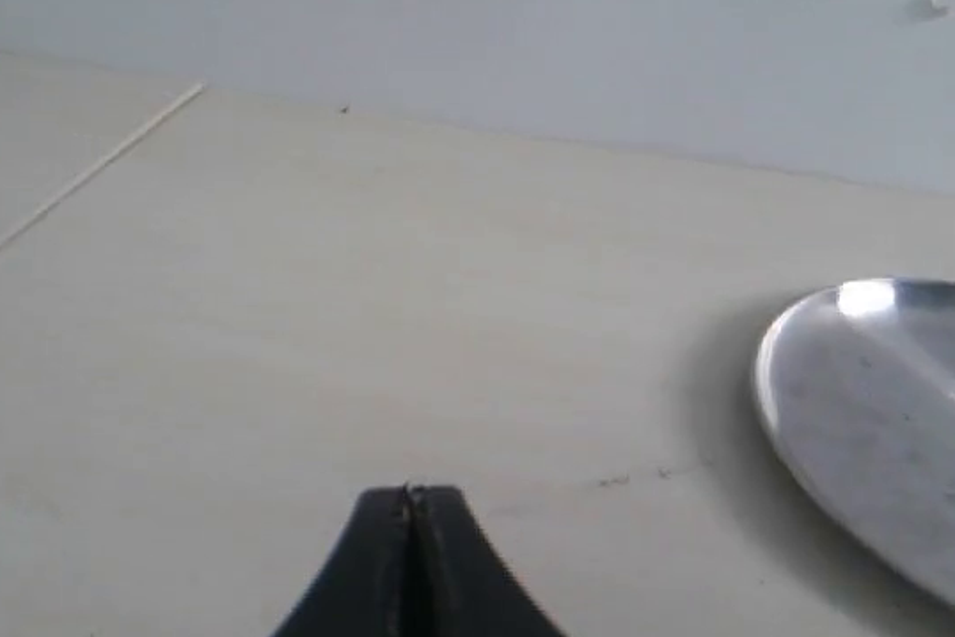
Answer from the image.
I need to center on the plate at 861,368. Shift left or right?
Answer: Right.
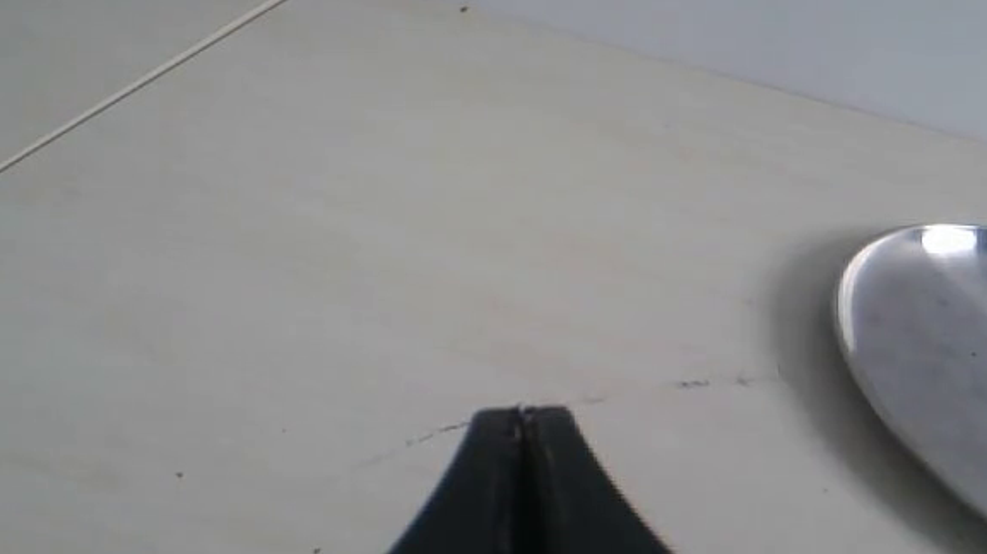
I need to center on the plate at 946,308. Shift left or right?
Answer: Right.
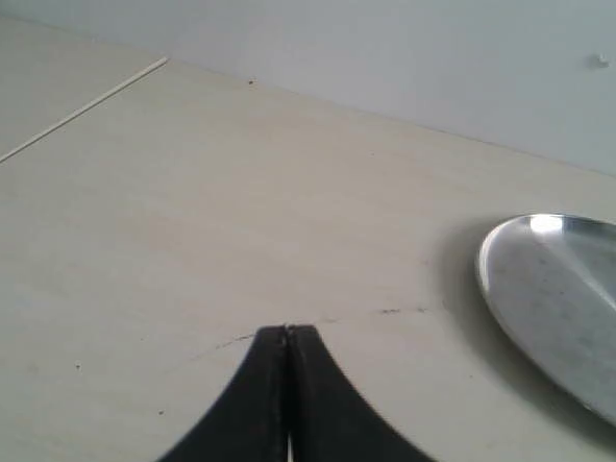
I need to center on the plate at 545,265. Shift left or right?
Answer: Right.
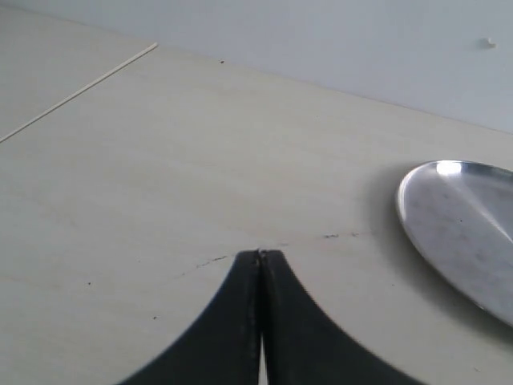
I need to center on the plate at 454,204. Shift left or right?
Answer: Right.
